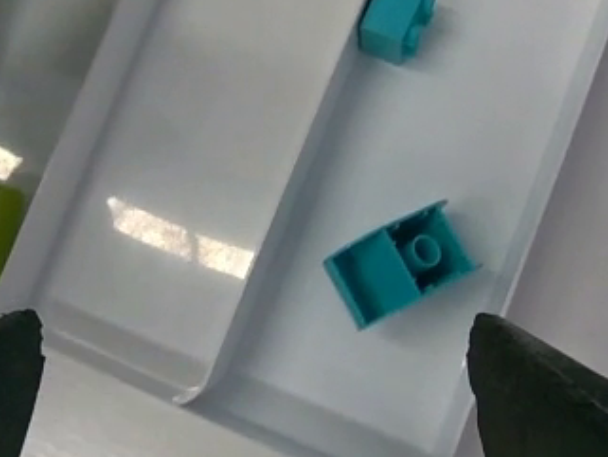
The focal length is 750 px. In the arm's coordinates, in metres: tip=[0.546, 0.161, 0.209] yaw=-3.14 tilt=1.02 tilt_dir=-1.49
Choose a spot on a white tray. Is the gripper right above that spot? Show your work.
White tray: at (194, 126)
Where the gripper would land: (328, 334)
Offset right in the picture ~ -0.063 m
Offset up in the picture ~ 0.097 m
Picture right, in the arm's axes = (cos(yaw), sin(yaw)) = (cos(-3.14), sin(-3.14)) = (-1.000, -0.002)
Picture up, in the arm's axes = (-sin(yaw), cos(yaw)) = (0.002, -1.000)
Move = offset right * picture right + offset up * picture up = -0.063 * (-1.000, -0.002) + 0.097 * (0.002, -1.000) = (0.063, -0.097) m
Target = tip + move = (0.546, 0.161) + (0.063, -0.097) = (0.609, 0.064) m
Distance to move = sqrt(0.063**2 + (-0.097)**2) = 0.116 m
Lined up (within 0.02 m)? 0.116 >= 0.02, so no
